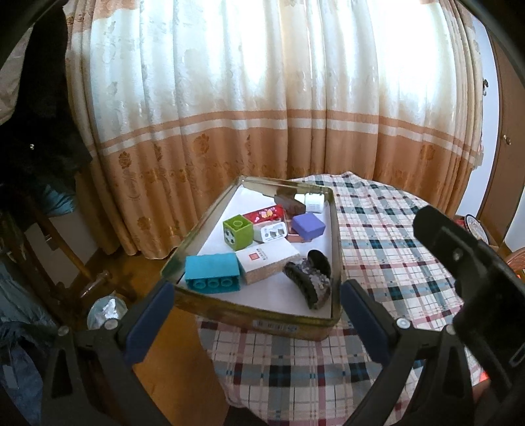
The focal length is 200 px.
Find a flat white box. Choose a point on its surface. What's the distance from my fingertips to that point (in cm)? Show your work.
Where the fingertips would meet: pixel (256, 276), depth ≈ 13.1 cm
Flat white box: pixel (267, 263), depth ≈ 24.0 cm
Forward = object depth - fingertip depth = 24.0 - 13.1 = 10.9 cm
Right of the fingertips ≈ 1.4 cm
Down from the fingertips ≈ 1.4 cm
Total distance = √(forward² + right² + down²) = √(10.9² + 1.4² + 1.4²) = 11.1 cm
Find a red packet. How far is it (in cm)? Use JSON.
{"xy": [264, 213], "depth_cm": 32.7}
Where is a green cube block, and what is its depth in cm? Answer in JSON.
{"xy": [238, 231], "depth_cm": 26.9}
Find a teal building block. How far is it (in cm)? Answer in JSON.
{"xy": [211, 268], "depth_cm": 22.5}
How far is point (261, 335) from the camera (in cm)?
19.5
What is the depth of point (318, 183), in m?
0.48
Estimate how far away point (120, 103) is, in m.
0.59
